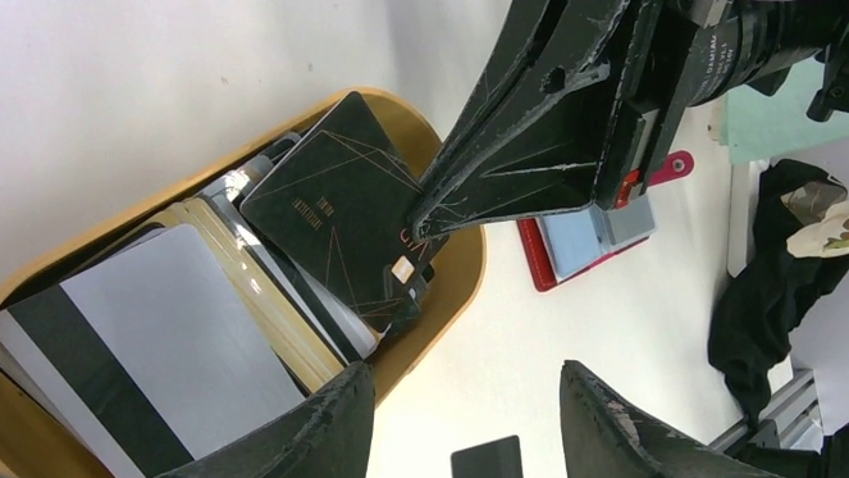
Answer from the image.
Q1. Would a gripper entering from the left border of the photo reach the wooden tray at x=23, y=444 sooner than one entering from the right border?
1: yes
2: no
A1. 1

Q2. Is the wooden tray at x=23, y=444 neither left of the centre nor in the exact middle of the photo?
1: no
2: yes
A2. 1

